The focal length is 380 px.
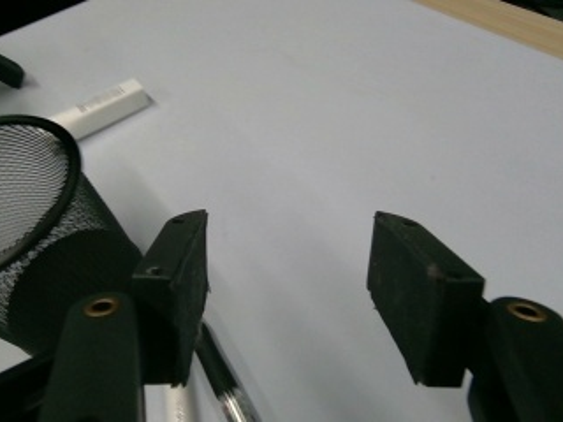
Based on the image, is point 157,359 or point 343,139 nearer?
point 157,359

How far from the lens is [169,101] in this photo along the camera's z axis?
32.2 centimetres

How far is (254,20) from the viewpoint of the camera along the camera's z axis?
390 millimetres

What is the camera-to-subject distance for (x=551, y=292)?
21.7 centimetres

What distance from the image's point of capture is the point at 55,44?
0.383 metres

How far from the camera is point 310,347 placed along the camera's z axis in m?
0.202

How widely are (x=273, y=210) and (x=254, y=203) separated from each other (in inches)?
0.56

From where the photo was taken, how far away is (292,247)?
0.775 ft

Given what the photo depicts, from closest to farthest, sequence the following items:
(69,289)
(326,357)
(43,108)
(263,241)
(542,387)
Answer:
(542,387)
(69,289)
(326,357)
(263,241)
(43,108)

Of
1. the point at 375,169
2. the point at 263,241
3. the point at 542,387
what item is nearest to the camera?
the point at 542,387

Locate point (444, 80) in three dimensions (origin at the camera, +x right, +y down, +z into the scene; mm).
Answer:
(132, -107, 323)

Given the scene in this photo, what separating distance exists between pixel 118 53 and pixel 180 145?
15.5cm

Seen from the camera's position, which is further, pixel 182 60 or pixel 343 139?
pixel 182 60

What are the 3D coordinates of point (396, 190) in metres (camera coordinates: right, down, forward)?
(0.075, -0.013, 0.259)

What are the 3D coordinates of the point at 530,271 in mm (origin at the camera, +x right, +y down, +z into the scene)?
(138, 34, 224)

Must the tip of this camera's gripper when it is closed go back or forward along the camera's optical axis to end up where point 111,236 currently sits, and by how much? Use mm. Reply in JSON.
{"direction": "forward", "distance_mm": 78}

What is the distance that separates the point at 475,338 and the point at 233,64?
1.071ft

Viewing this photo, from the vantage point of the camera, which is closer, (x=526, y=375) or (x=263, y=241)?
(x=526, y=375)

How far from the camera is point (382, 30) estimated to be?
14.54 inches

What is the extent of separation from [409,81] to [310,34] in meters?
0.111

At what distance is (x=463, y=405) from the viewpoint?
0.610 ft

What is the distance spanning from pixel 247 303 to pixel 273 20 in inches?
11.85

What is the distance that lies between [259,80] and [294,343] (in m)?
0.227

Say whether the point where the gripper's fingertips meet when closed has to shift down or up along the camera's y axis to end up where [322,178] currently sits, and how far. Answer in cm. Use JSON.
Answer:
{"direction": "up", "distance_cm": 2.9}

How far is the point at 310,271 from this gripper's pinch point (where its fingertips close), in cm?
11.9

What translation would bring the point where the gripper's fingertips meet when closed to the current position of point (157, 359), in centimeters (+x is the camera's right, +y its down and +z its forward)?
(-2.4, 2.2, -4.1)

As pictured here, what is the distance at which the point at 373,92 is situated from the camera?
31.7 cm
